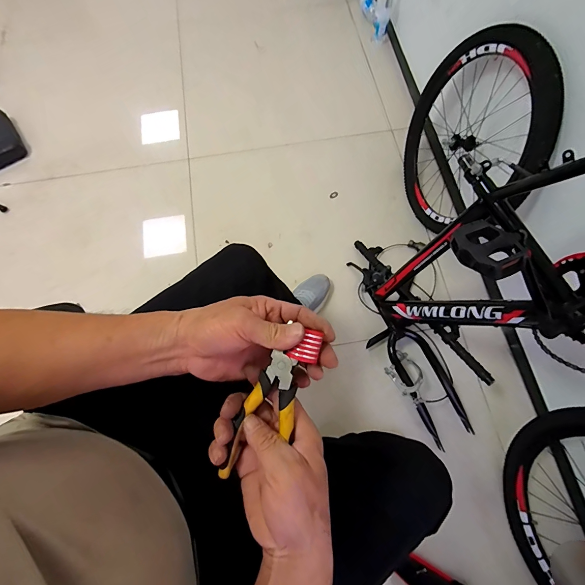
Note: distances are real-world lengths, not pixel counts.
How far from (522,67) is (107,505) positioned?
1.088m

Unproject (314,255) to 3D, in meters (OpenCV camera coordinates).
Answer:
(0.076, -0.126, 1.136)

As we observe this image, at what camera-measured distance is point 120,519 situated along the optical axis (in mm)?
274

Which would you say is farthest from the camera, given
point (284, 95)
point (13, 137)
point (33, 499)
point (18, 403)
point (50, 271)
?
point (284, 95)

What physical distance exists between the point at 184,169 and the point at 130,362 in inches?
43.28

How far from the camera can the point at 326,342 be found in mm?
327

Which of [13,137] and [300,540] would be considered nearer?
[300,540]

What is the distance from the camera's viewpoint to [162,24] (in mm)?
1851

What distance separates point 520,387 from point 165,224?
1.242 metres

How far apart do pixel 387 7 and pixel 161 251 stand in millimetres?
1291

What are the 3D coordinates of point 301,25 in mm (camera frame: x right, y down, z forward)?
(47, -1407, 1753)

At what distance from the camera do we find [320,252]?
1.134m

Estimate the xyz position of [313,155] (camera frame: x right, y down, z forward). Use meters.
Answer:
(0.078, -0.503, 1.220)

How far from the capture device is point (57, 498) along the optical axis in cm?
25.2

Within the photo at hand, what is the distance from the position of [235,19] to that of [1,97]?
49.81 inches

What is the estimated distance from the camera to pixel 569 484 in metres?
0.783

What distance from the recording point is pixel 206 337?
30.7 cm

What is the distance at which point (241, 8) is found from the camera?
1.849m

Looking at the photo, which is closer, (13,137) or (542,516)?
(542,516)

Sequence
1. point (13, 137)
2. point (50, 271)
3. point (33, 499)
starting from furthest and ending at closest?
point (13, 137) → point (50, 271) → point (33, 499)

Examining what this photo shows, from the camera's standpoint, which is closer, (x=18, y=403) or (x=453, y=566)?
(x=18, y=403)

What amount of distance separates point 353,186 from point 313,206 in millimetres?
175

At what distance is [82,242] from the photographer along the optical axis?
1157 millimetres
